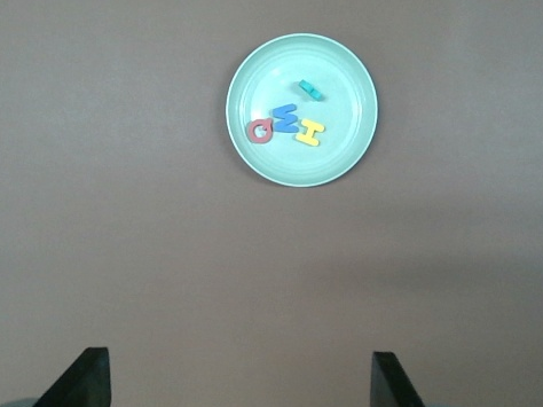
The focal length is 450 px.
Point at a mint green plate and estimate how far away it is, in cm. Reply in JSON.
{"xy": [267, 79], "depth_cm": 60.2}
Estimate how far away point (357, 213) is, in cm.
62.7
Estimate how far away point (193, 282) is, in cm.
64.1
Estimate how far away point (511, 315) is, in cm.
64.3
